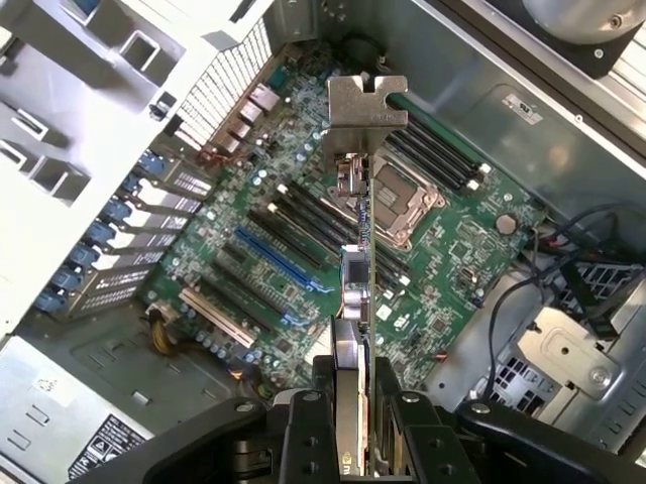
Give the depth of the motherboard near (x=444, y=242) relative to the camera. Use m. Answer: 0.401 m
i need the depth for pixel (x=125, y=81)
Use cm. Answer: 40.8 cm
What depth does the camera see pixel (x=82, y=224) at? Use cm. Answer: 24.9 cm
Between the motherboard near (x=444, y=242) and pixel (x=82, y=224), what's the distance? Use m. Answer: 0.313 m
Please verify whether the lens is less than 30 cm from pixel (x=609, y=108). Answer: No
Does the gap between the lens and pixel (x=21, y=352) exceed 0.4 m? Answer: No
